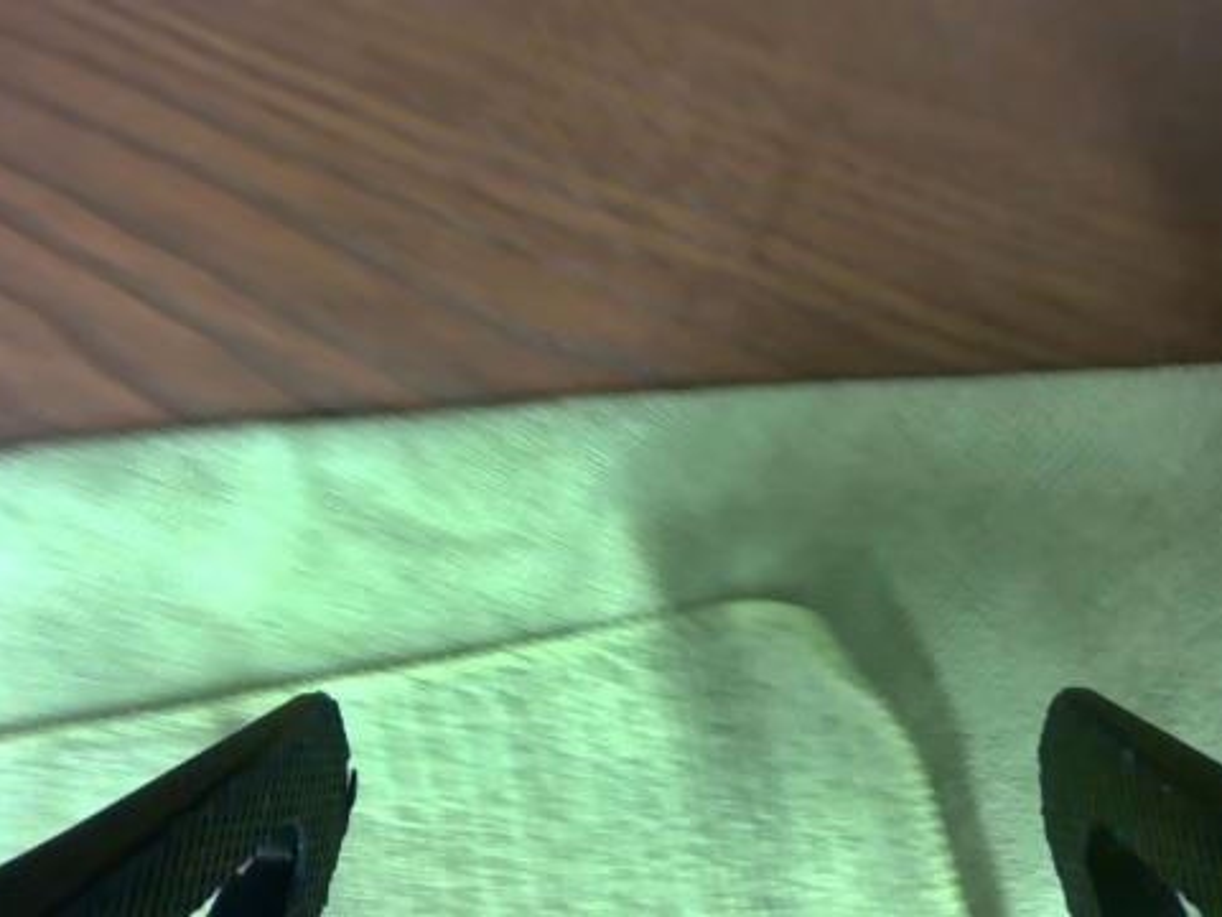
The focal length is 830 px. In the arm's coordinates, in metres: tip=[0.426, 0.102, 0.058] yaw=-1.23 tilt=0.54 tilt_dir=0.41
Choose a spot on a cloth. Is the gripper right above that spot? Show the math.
Cloth: at (698, 622)
Spot straight below the gripper: (696, 669)
Gap right in the image ≈ 0.000 m
Gap up in the image ≈ 0.009 m
Image right, in the arm's axes = (cos(yaw), sin(yaw)) = (cos(-1.23), sin(-1.23)) = (0.334, -0.942)
Image up, in the arm's axes = (-sin(yaw), cos(yaw)) = (0.942, 0.334)
Move = gap right × image right + gap up × image up = 0.000 × (0.334, -0.942) + 0.009 × (0.942, 0.334) = (0.008, 0.003) m
Goal = tip + move = (0.426, 0.102) + (0.008, 0.003) = (0.434, 0.105) m
Distance to move = √(0.008² + 0.003²) = 0.009 m
Lined up (within 0.02 m)? 0.009 < 0.02, so yes
